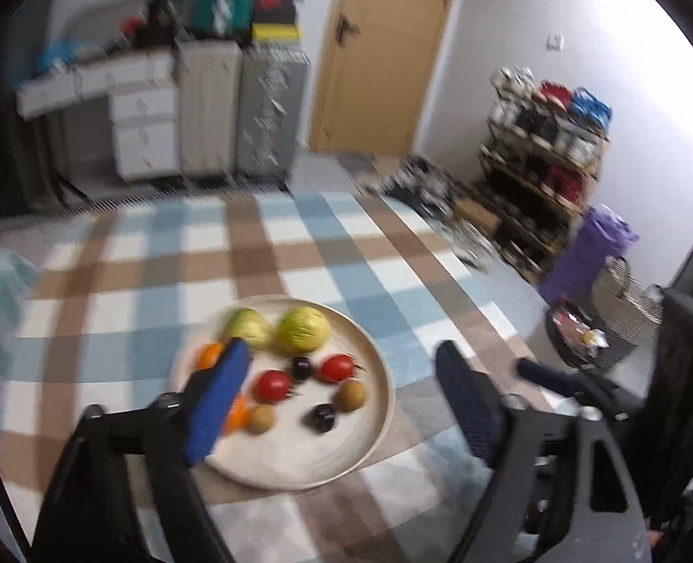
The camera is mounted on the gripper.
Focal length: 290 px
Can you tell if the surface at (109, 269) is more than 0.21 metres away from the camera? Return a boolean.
true
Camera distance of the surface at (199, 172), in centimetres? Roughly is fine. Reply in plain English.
Measured from the camera, the surface at (199, 172) is 146 centimetres away.
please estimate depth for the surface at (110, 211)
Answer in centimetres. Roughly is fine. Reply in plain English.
The distance between the lens and the surface at (110, 211) is 43 centimetres.
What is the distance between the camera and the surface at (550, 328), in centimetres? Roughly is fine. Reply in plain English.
In camera coordinates, the surface at (550, 328) has a depth of 77 centimetres.
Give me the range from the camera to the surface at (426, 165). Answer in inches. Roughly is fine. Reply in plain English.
The z-distance from the camera to the surface at (426, 165) is 98 inches.
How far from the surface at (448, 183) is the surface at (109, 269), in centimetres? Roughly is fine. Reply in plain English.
The distance of the surface at (109, 269) from the surface at (448, 183) is about 222 centimetres.
